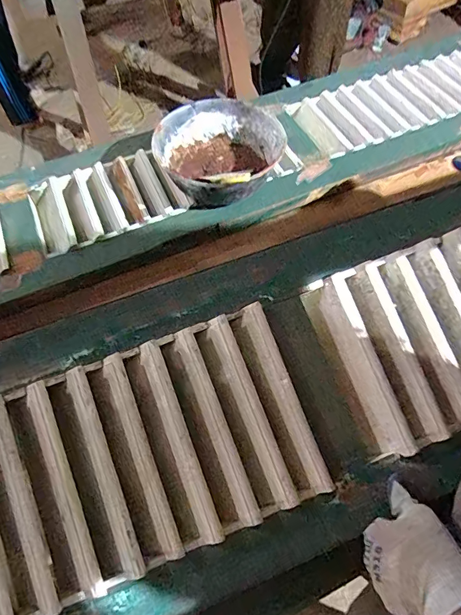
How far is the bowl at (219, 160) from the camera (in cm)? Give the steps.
Edge pixels: (151, 149), (285, 149)
True size ≈ 23.0 cm
Size in pixels = 285 − 151 = 134 px
Focal length ≈ 410 px
Distance = focal length × true size / size in pixels = 410 × 23.0 / 134 = 70.4 cm
